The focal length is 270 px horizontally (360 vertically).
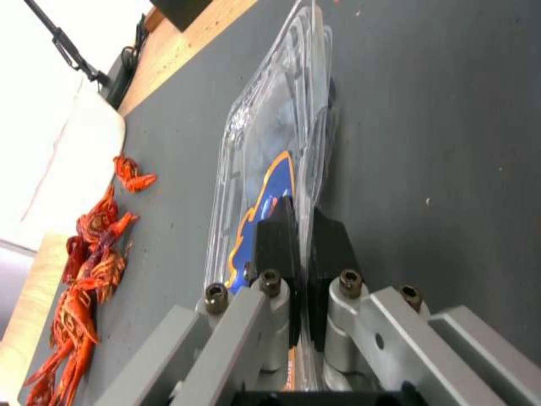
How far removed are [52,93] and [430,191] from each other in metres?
1.216

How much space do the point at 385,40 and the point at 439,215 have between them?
0.098 m

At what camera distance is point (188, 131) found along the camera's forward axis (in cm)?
33.1

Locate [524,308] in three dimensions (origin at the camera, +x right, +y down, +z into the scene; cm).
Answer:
(9.0, 2.8, 9.7)

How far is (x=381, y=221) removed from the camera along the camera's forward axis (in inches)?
5.54

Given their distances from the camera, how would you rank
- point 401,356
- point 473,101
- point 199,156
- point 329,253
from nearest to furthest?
1. point 401,356
2. point 329,253
3. point 473,101
4. point 199,156

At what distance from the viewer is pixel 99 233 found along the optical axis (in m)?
0.364

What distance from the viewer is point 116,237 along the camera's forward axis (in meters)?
0.329

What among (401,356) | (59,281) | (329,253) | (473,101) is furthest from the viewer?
(59,281)

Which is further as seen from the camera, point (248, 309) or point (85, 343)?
point (85, 343)

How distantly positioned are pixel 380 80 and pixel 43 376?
1.422 feet

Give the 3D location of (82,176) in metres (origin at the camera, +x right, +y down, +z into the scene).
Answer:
(-0.289, -0.030, 0.412)

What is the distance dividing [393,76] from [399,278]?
3.62 inches

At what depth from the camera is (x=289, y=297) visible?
0.295ft

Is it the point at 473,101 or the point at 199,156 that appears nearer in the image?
the point at 473,101

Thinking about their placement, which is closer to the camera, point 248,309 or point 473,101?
point 248,309

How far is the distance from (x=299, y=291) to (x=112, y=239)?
301 mm

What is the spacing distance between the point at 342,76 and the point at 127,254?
290mm

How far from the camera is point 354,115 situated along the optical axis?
173mm

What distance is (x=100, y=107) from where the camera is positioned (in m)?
0.448

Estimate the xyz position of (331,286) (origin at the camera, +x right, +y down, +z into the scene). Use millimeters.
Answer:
(20, 21, 92)

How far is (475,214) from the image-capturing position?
0.115 m

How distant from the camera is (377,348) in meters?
0.077
